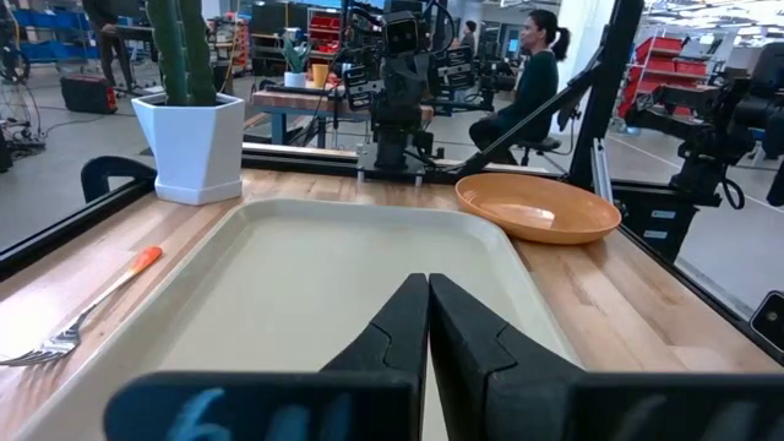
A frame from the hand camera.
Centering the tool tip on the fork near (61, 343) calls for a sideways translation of 10.9 inches to the left.
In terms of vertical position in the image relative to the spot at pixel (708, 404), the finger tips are further up.
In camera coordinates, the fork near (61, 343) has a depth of 12.3 inches.
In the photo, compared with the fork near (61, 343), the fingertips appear higher.
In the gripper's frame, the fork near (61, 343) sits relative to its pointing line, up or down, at 5.5 inches down.
